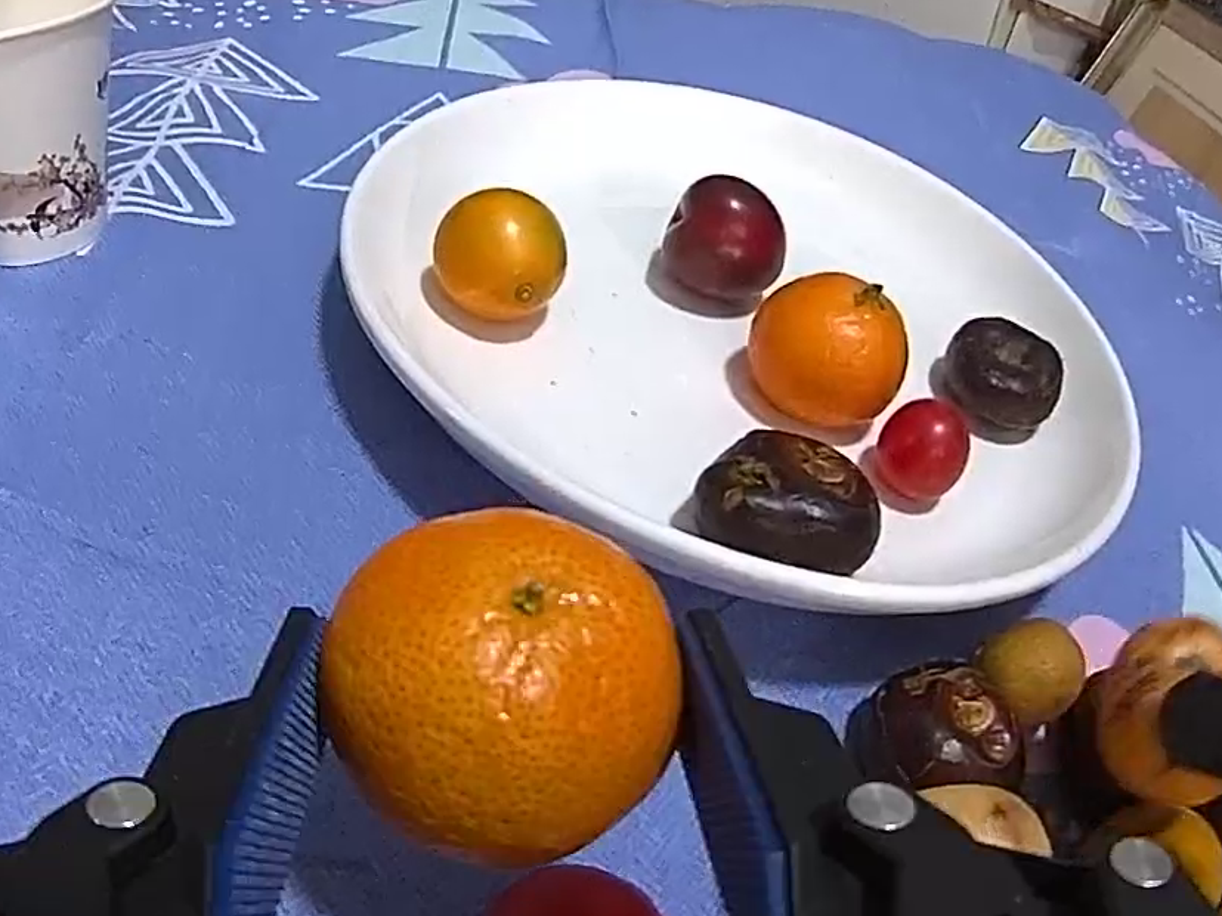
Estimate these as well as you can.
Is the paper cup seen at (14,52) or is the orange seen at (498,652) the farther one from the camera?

the paper cup

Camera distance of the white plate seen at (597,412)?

9.7 in

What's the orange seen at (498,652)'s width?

1.8 in

